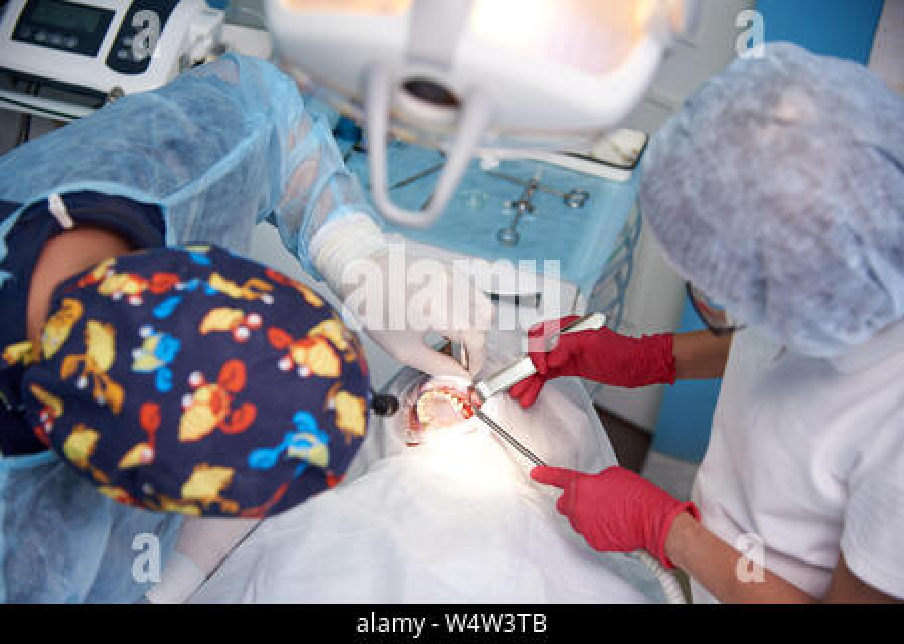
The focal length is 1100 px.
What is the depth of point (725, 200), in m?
0.82
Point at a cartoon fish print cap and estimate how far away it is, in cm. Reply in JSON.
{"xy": [200, 383], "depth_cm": 76.0}
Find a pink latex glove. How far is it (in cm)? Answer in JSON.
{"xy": [617, 510], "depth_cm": 102.3}
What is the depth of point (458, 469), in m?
1.06
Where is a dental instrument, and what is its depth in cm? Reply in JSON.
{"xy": [526, 361], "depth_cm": 111.6}
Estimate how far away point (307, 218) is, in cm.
112.1
